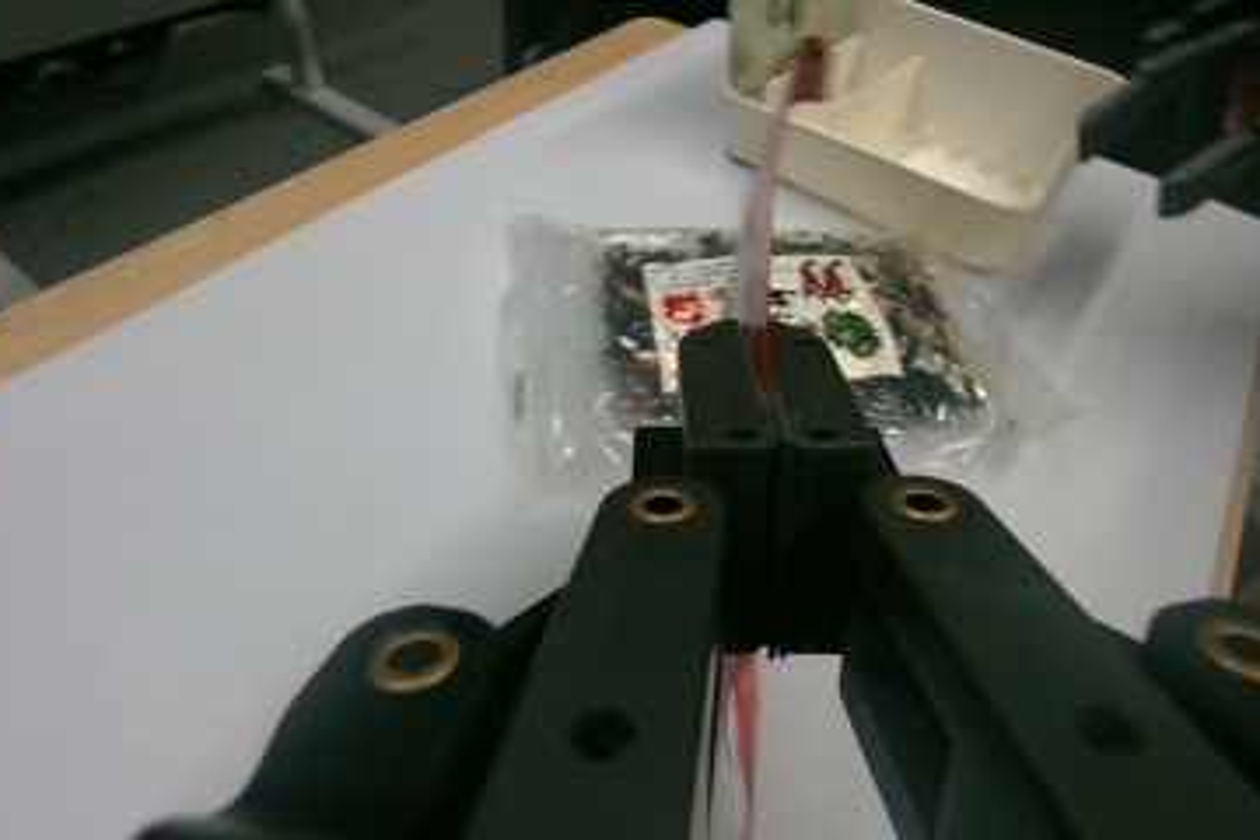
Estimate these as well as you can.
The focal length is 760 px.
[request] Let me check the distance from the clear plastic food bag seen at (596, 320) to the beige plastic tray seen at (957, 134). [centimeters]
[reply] 33.7 centimetres
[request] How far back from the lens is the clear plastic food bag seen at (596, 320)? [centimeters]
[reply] 39.2 centimetres
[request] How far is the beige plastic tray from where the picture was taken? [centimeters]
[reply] 56.0 centimetres
